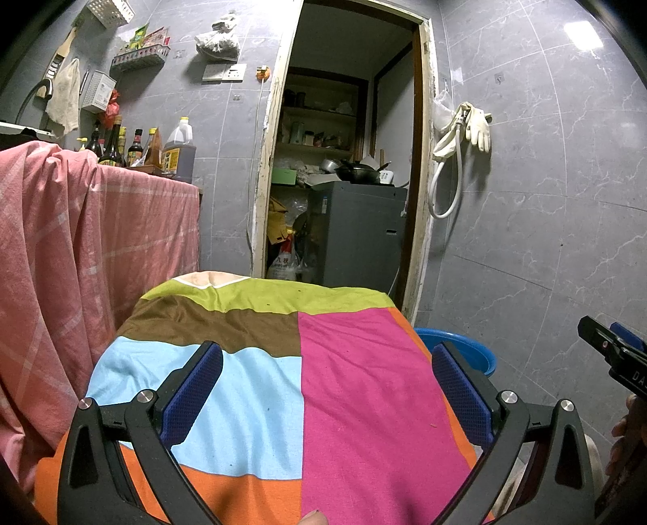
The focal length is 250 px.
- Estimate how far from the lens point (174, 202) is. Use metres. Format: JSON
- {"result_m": 0.51}
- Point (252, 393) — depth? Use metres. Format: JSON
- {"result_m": 0.21}
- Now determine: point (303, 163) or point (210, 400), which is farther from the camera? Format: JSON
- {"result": "point (303, 163)"}
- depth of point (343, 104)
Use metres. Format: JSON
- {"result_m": 1.96}
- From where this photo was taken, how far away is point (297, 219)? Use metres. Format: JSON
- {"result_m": 1.88}
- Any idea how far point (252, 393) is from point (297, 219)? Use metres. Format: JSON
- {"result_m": 1.76}
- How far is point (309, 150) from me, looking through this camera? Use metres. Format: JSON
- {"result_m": 2.04}
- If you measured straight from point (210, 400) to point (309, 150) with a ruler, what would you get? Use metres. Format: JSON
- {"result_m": 2.21}
